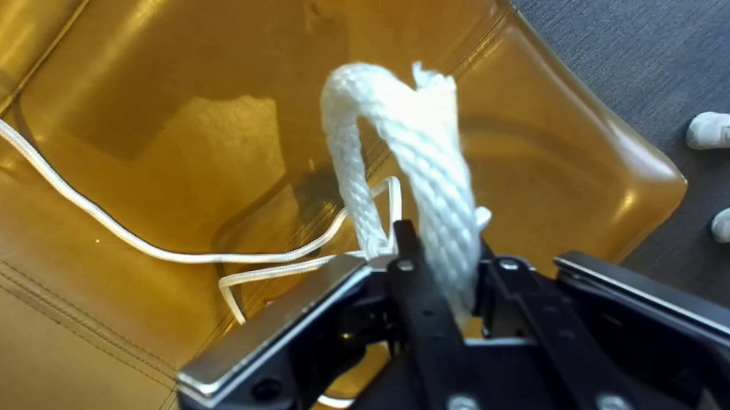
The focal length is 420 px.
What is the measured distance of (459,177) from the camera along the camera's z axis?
135mm

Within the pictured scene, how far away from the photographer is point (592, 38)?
3.809ft

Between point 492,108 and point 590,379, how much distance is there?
0.294 meters

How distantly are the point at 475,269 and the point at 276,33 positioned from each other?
238 mm

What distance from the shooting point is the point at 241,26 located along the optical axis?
29.3 cm

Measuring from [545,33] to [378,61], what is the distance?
1006 millimetres

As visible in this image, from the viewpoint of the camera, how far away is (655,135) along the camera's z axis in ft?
4.115

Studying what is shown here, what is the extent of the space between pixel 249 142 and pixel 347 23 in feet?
0.371

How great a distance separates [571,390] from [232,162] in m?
0.280

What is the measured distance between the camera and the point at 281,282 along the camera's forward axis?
0.334 meters

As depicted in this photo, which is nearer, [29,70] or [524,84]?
[29,70]

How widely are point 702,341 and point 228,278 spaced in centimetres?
29.5

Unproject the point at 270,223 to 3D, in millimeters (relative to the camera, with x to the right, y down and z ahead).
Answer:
(-73, 14, 324)

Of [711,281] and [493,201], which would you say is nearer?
[493,201]

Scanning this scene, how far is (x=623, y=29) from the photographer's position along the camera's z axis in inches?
46.21

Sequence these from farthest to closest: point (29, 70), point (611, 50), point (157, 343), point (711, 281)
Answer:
point (711, 281) > point (611, 50) > point (157, 343) > point (29, 70)

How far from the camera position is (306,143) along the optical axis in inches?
12.51

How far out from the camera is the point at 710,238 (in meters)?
1.352

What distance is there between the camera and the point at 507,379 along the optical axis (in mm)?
85

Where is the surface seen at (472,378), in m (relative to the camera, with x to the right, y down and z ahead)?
(0.019, 0.031, 0.076)

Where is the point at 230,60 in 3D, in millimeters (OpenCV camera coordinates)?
(-95, -103, 296)

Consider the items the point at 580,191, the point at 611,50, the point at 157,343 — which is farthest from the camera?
the point at 611,50

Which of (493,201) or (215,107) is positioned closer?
(215,107)
